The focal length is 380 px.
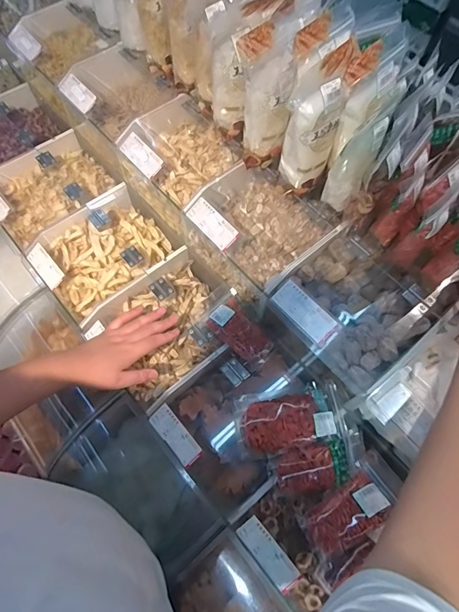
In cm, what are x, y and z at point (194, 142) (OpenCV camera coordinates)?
(-6.7, -30.8, 71.0)

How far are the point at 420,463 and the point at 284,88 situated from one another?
0.48 meters

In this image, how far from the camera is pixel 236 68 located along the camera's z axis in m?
0.53

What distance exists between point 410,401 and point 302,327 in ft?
0.54

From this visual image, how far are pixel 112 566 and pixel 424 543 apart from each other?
0.28m

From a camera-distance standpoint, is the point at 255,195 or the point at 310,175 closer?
the point at 310,175

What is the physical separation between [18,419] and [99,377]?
0.50 m

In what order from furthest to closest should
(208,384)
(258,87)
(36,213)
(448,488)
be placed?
(36,213) > (208,384) > (258,87) > (448,488)

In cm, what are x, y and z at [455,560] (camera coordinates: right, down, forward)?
(19.0, 21.4, 31.6)

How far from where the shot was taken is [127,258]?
72.8cm

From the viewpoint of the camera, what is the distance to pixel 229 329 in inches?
25.65

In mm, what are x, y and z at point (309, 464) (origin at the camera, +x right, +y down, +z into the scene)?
(108, 214, 509)

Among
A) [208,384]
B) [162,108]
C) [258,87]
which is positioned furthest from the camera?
[162,108]

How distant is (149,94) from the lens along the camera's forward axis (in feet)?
2.50

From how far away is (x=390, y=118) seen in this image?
473 mm

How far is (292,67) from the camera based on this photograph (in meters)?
0.49

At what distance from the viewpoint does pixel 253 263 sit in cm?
63.7

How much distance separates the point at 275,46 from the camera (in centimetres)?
48.9

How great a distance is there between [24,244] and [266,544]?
69.0 centimetres

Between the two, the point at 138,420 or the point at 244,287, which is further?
the point at 138,420

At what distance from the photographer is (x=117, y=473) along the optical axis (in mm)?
894

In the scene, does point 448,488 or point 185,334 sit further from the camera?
point 185,334

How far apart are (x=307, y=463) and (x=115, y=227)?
1.785 feet
